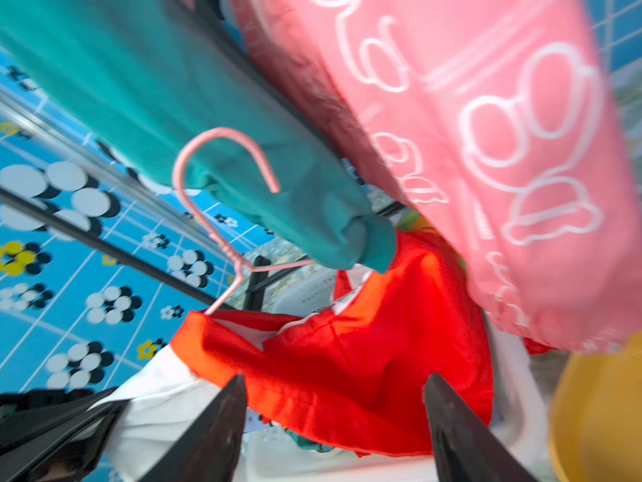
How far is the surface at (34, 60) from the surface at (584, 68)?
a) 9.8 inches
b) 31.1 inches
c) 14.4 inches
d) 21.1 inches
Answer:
a) 9.8 inches
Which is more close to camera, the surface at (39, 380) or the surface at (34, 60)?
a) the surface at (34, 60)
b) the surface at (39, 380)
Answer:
a) the surface at (34, 60)
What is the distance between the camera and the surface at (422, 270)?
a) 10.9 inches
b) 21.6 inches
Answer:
a) 10.9 inches
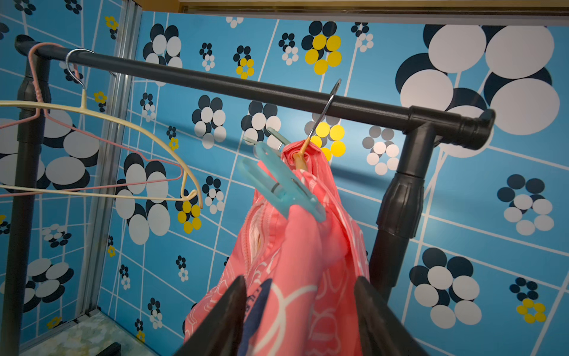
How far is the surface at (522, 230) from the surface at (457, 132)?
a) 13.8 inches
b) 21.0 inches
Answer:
a) 13.8 inches
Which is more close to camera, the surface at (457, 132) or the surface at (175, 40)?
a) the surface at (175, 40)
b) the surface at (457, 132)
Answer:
b) the surface at (457, 132)
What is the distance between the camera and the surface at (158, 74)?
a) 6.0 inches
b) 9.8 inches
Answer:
b) 9.8 inches
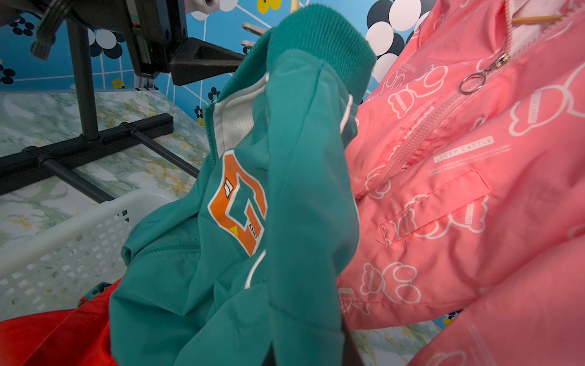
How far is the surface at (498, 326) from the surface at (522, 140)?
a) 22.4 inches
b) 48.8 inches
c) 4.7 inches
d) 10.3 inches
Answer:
c) 4.7 inches
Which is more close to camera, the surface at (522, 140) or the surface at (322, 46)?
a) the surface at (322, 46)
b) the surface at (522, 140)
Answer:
a) the surface at (322, 46)
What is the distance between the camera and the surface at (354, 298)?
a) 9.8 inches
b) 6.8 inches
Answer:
a) 9.8 inches
